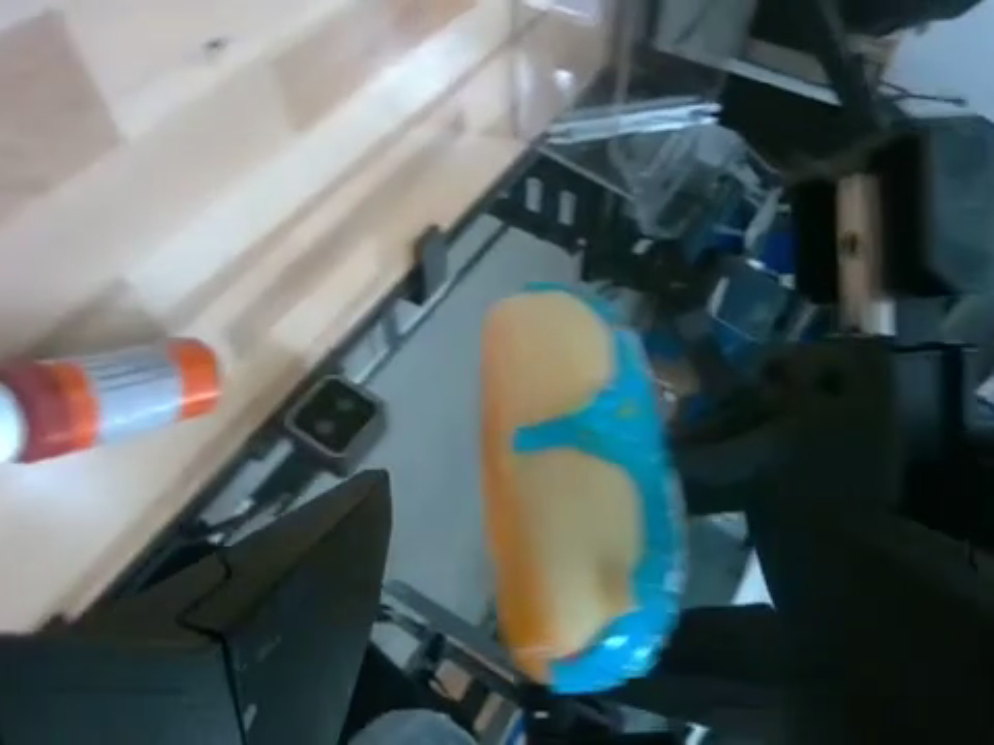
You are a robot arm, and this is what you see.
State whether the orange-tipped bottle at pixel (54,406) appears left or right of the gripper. Left.
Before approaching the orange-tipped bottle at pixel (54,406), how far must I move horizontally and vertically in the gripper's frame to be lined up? 167 millimeters left, 30 millimeters down.
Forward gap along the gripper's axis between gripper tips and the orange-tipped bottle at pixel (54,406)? ~111 millimeters.
